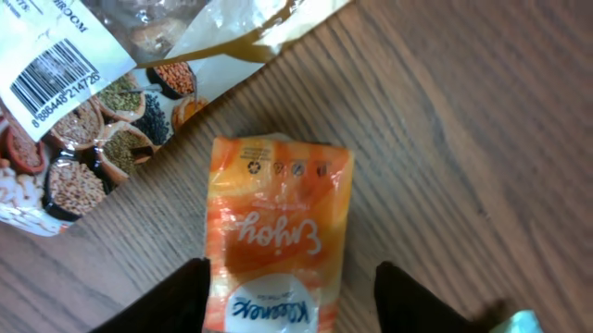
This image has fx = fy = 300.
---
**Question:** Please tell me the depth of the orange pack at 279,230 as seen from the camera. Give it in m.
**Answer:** 0.108 m

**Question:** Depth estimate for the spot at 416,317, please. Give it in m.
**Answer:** 0.065 m

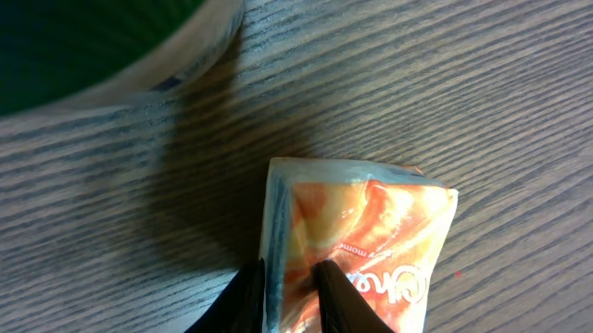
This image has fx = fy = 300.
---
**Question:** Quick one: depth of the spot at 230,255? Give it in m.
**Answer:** 0.100 m

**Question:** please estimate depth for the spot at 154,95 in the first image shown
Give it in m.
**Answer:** 0.101 m

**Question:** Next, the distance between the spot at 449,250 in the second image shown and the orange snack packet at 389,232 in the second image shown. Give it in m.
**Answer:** 0.052 m

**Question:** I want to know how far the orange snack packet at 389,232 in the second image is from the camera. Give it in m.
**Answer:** 0.087 m

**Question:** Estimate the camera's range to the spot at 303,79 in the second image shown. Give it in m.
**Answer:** 0.092 m

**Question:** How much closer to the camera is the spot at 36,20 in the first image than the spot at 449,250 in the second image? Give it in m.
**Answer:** 0.032 m

